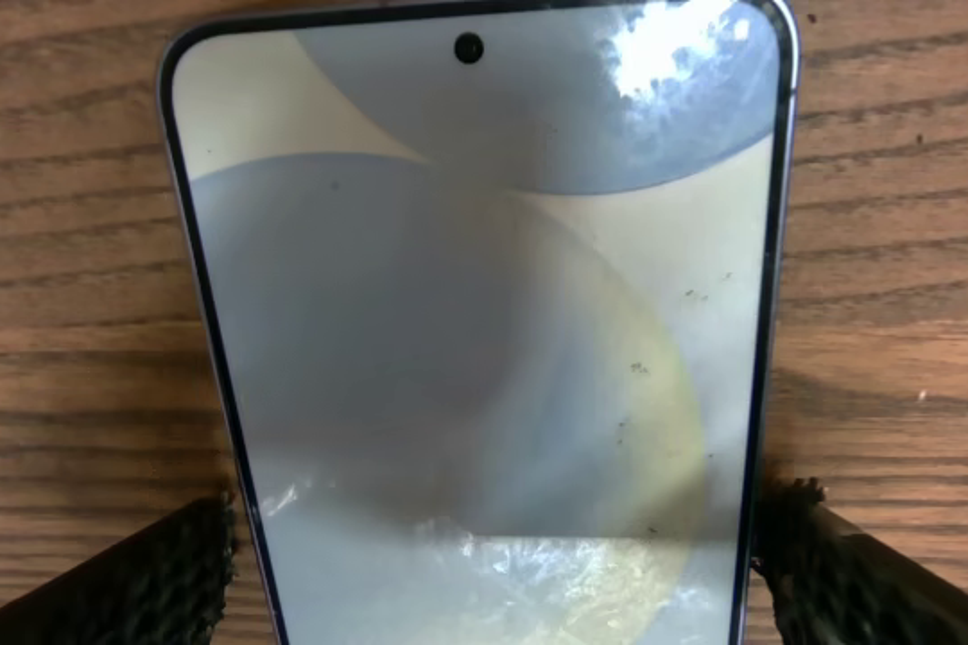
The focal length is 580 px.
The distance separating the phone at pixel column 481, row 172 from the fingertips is 57 mm.
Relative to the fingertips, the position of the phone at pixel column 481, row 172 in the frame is higher.
